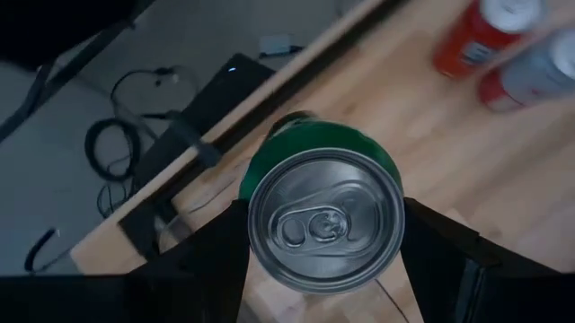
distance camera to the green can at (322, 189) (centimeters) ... 9.6
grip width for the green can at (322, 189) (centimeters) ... 5.6
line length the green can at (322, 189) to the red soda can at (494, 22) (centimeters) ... 29.0
